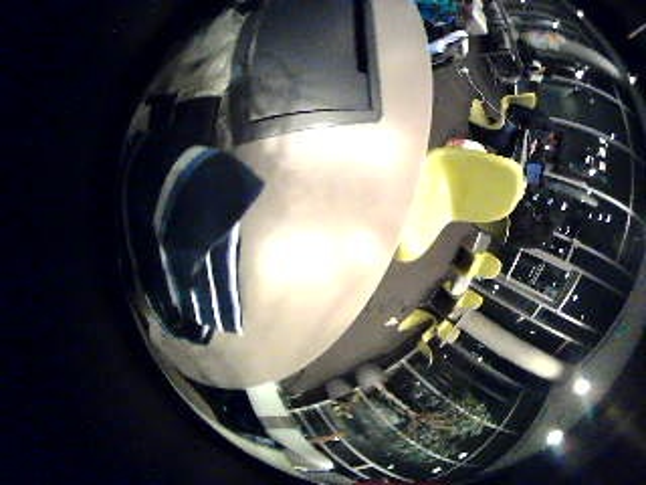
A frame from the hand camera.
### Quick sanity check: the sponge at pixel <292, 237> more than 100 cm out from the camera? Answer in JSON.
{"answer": null}

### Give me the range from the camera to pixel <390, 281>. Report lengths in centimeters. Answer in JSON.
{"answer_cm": 153.8}

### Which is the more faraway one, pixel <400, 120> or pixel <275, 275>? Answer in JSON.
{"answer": "pixel <400, 120>"}

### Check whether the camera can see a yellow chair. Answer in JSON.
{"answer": true}

